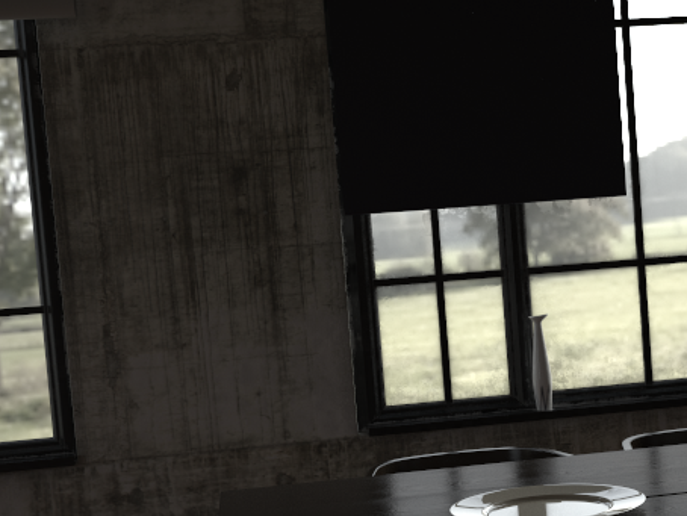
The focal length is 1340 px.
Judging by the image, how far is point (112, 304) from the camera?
552 cm

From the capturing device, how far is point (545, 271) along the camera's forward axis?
226 inches

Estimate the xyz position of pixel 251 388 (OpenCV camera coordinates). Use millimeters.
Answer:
(-374, 538, 5564)

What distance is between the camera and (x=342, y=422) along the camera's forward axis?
5591mm

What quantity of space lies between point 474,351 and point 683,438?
1.16 metres

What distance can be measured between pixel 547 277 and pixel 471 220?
0.41m

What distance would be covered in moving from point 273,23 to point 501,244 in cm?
132

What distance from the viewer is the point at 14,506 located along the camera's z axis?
5498 millimetres

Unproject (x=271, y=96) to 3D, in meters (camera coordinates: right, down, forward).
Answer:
(-0.29, -0.66, 5.57)

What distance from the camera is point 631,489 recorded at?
3.63 metres

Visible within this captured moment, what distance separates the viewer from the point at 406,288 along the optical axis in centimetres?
572

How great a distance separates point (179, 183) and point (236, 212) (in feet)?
0.84

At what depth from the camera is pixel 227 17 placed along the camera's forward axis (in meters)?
5.56

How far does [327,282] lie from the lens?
5.59 metres

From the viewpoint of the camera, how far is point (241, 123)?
18.3ft

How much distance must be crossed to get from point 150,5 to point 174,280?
1107 mm

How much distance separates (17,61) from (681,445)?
306 cm

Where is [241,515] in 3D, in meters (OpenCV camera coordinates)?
(-0.30, 0.75, 3.90)
